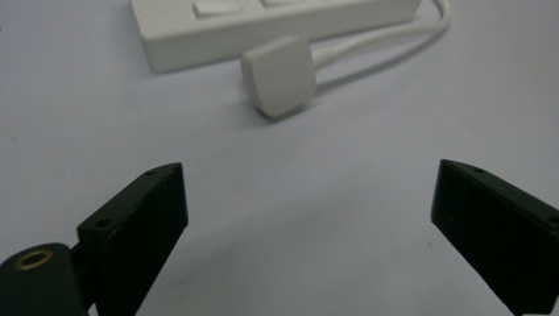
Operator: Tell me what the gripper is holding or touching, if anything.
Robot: The gripper isn't holding anything; its black fingers are open with only the pale surface visible between them.
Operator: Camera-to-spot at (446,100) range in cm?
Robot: 18.8
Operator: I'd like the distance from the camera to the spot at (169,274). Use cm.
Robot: 11.6
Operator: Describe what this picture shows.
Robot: A white plug on a cord lies beside a white power strip on a pale surface, with the open black fingers of a gripper in the foreground.
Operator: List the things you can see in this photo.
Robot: A white power strip, a white plug with a cord, and the gripper's black fingers are in view over a pale surface.
